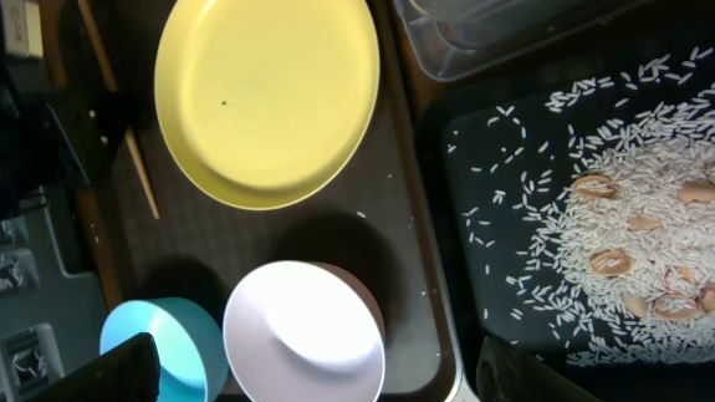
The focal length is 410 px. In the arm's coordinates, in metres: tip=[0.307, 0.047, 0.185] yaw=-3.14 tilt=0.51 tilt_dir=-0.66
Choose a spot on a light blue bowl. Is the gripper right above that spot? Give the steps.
Light blue bowl: pixel (183, 329)
Going straight down, the gripper lands at: (428, 247)
Gap right in the image: about -0.175 m
Gap up in the image: about -0.074 m
Image right, in the arm's axes = (cos(yaw), sin(yaw)) = (cos(-3.14), sin(-3.14)) = (-1.000, -0.002)
Image up, in the arm's axes = (-sin(yaw), cos(yaw)) = (0.002, -1.000)
Move = gap right * image right + gap up * image up = -0.175 * (-1.000, -0.002) + (-0.074) * (0.002, -1.000) = (0.175, 0.074) m
New position = tip + move = (0.307, 0.047) + (0.175, 0.074) = (0.482, 0.121) m
Distance to move = sqrt(0.175^2 + 0.074^2) = 0.190 m
Lined up (within 0.02 m)? 0.190 >= 0.02, so no
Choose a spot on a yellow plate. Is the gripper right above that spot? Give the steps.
Yellow plate: pixel (269, 69)
Going straight down, the gripper lands at: (428, 247)
Gap right in the image: about -0.122 m
Gap up in the image: about 0.122 m
Image right, in the arm's axes = (cos(yaw), sin(yaw)) = (cos(-3.14), sin(-3.14)) = (-1.000, -0.002)
Image up, in the arm's axes = (-sin(yaw), cos(yaw)) = (0.002, -1.000)
Move = gap right * image right + gap up * image up = -0.122 * (-1.000, -0.002) + 0.122 * (0.002, -1.000) = (0.122, -0.122) m
New position = tip + move = (0.307, 0.047) + (0.122, -0.122) = (0.429, -0.075) m
Distance to move = sqrt(0.122^2 + (-0.122)^2) = 0.173 m
Lined up (within 0.02 m)? 0.173 >= 0.02, so no
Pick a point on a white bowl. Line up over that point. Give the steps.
White bowl: pixel (301, 319)
Going straight down, the gripper lands at: (428, 247)
Gap right in the image: about -0.095 m
Gap up in the image: about -0.067 m
Image right, in the arm's axes = (cos(yaw), sin(yaw)) = (cos(-3.14), sin(-3.14)) = (-1.000, -0.002)
Image up, in the arm's axes = (-sin(yaw), cos(yaw)) = (0.002, -1.000)
Move = gap right * image right + gap up * image up = -0.095 * (-1.000, -0.002) + (-0.067) * (0.002, -1.000) = (0.095, 0.067) m
New position = tip + move = (0.307, 0.047) + (0.095, 0.067) = (0.402, 0.114) m
Distance to move = sqrt(0.095^2 + 0.067^2) = 0.116 m
Lined up before the move (within 0.02 m)? 0.116 >= 0.02, so no
